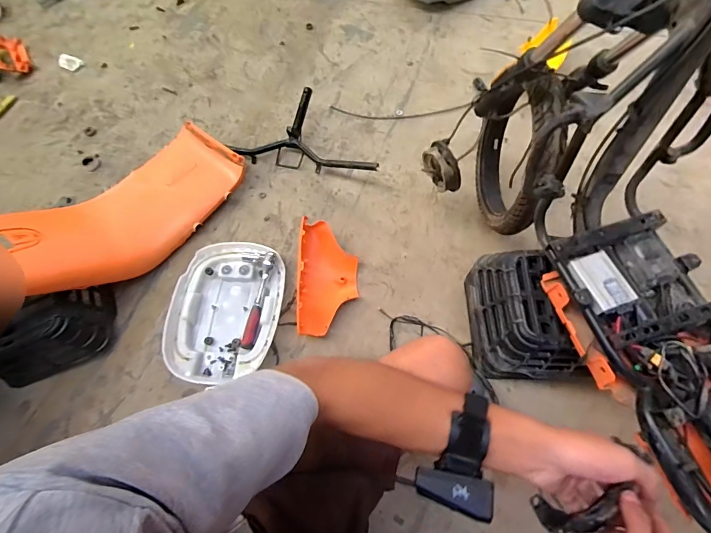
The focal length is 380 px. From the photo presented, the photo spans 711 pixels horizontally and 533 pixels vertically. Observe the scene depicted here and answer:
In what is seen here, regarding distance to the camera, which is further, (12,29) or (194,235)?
(12,29)

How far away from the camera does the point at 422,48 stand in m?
1.363

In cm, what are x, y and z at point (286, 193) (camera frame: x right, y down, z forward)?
(-20.1, -21.2, 110.1)

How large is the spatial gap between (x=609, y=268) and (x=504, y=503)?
19.93 inches

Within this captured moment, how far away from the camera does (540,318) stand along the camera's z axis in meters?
0.709

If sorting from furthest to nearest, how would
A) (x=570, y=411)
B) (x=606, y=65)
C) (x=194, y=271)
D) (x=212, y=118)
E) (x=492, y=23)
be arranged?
(x=492, y=23), (x=212, y=118), (x=194, y=271), (x=570, y=411), (x=606, y=65)

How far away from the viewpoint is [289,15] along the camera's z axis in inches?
56.03

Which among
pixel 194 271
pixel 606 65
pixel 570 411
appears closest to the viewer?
pixel 606 65

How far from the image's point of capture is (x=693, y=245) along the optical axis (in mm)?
990

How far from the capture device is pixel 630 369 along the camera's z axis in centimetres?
60.8

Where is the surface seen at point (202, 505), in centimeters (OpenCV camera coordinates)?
(-9.7, 15.2, 24.2)

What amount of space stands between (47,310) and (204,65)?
0.951 m

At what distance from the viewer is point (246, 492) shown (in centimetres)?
28.4

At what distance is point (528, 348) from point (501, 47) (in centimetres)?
115.7

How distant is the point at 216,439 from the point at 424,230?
0.858 m

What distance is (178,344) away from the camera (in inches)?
34.47

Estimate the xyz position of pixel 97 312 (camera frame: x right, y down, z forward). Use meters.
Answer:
(-0.601, 0.107, 0.883)

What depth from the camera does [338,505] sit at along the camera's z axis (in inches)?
16.95

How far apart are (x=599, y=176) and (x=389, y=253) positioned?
51.4 centimetres

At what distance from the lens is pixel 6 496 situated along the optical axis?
6.64 inches

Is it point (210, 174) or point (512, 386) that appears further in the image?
point (210, 174)

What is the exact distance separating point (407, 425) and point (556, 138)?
60.1cm

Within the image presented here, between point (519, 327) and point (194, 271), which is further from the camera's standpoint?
point (194, 271)
